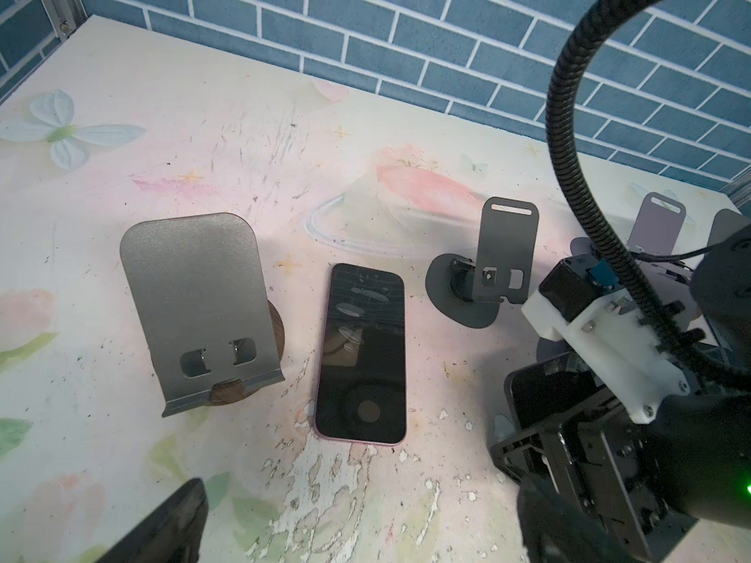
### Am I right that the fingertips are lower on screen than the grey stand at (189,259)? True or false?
True.

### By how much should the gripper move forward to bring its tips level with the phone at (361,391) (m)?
0.13 m more.

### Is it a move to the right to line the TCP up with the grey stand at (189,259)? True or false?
False.

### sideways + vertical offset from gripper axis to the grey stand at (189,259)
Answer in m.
Shift 0.09 m left and 0.03 m up.

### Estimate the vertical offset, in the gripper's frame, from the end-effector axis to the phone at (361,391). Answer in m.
It's 0.08 m down in the gripper's frame.

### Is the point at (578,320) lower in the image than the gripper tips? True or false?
False.

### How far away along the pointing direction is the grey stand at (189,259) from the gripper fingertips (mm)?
Close to 110 mm.

